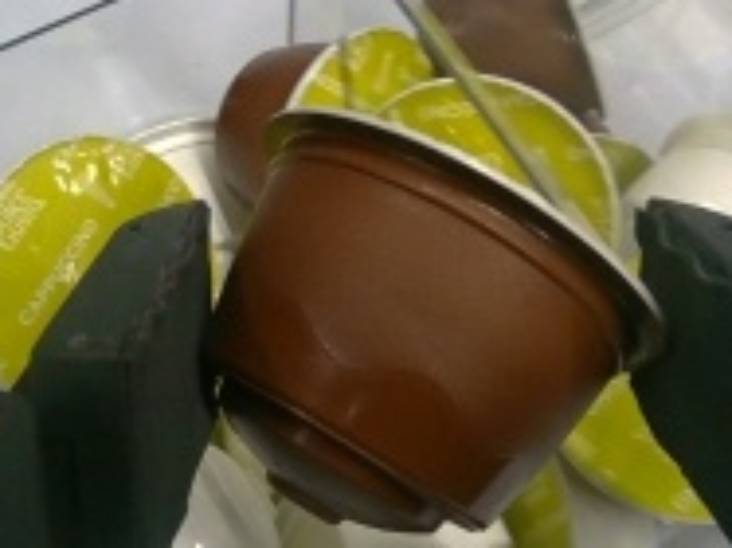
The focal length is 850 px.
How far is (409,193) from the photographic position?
2.90 inches

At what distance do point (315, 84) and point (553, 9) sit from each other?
0.167 feet

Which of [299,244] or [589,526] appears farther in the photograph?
[589,526]

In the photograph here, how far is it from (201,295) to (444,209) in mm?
28

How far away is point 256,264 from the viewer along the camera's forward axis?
0.262 feet

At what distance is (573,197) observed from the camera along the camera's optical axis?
0.150 meters

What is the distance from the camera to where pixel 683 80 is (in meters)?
0.268

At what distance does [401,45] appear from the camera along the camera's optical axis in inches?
6.68

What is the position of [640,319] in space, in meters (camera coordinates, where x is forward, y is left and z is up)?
(0.083, -0.026, -0.004)

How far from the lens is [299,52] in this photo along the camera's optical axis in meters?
0.171

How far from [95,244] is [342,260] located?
8.9 cm

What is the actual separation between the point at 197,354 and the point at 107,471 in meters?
0.017

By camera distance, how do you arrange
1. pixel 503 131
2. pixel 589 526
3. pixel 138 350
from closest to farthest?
pixel 138 350
pixel 503 131
pixel 589 526

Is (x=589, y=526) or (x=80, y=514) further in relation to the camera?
(x=589, y=526)

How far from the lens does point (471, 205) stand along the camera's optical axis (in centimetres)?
7.3

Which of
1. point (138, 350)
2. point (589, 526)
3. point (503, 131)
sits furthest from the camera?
point (589, 526)

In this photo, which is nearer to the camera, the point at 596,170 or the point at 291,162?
the point at 291,162

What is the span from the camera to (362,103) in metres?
0.164

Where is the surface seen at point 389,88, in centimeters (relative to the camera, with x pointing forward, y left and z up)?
(16.8, -0.5, 3.7)

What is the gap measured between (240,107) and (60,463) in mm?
113

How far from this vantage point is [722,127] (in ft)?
0.600

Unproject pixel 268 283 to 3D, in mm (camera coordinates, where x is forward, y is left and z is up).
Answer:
(77, 9, -1)
